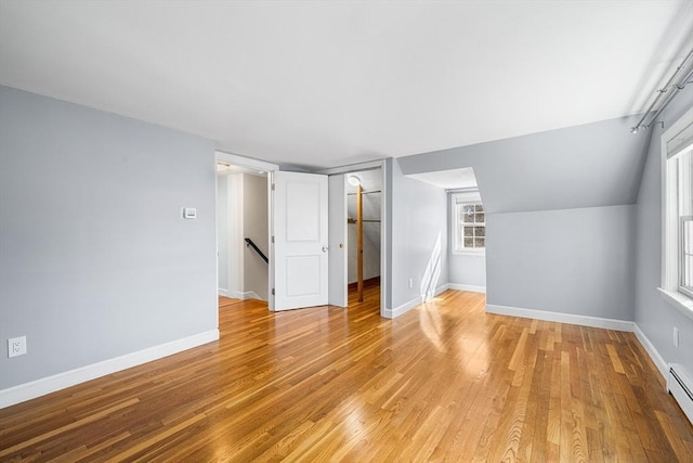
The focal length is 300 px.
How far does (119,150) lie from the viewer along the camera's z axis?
261cm

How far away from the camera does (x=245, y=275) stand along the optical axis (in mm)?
5242

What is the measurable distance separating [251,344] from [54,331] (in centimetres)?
157

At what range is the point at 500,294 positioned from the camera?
4262 mm

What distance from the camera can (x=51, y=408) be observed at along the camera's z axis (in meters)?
2.04

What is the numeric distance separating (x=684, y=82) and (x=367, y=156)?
289 cm

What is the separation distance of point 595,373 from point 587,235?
1951mm

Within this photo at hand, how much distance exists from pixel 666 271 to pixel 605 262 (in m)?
1.35

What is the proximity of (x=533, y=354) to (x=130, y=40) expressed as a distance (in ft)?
12.7

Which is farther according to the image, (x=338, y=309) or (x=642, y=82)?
(x=338, y=309)

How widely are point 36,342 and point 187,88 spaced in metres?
2.16

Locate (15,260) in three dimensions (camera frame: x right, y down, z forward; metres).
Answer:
(-2.34, 0.21, 2.10)

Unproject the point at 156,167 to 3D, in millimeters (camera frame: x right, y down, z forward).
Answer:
(-1822, -613, 2844)

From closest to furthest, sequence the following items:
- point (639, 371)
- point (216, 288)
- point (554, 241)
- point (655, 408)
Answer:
point (655, 408), point (639, 371), point (216, 288), point (554, 241)

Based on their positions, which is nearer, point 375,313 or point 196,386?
point 196,386

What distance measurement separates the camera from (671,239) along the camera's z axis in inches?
92.3

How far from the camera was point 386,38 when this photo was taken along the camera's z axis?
1.57 meters

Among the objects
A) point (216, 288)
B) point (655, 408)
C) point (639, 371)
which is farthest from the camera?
point (216, 288)

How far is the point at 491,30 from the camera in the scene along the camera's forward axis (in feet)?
5.01

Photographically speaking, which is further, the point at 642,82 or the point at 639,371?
the point at 639,371

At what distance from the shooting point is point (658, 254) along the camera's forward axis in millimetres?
2584

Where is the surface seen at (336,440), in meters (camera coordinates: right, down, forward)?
(-0.06, 1.18, 1.67)

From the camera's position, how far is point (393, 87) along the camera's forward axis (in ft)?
6.91
